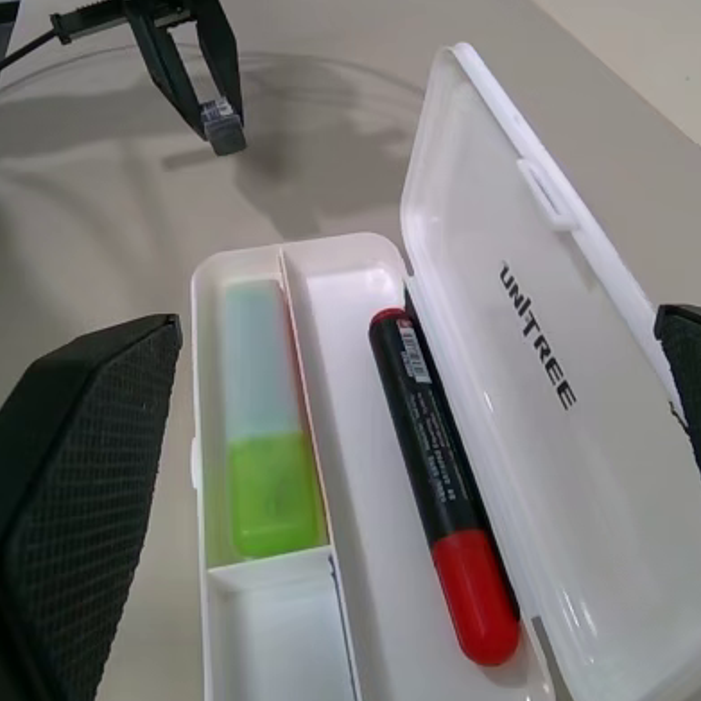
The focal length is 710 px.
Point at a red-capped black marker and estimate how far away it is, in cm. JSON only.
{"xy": [483, 614], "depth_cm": 18.8}
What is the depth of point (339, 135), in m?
0.381
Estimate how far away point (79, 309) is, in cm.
28.5
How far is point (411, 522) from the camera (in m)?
0.226
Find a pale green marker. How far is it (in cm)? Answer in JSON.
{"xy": [275, 493], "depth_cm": 21.5}
